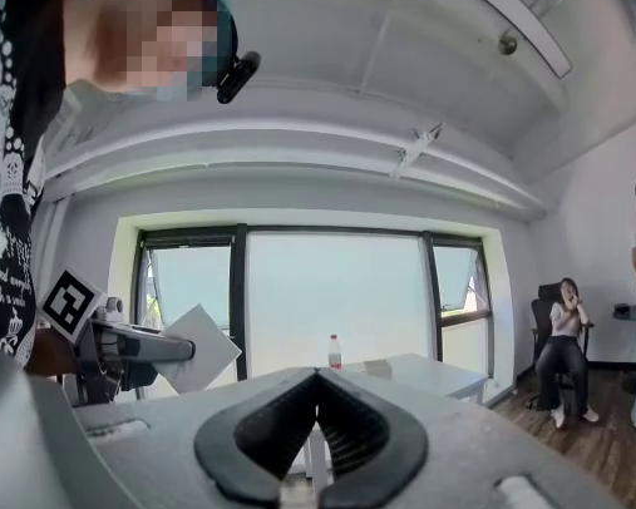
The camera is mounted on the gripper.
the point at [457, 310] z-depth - 1.8 m
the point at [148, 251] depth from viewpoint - 1.4 m
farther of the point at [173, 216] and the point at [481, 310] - the point at [481, 310]
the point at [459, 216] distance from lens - 1.5 m
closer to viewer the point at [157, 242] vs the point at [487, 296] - the point at [157, 242]
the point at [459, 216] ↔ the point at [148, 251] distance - 2.8 m
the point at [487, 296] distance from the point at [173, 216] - 3.1 m
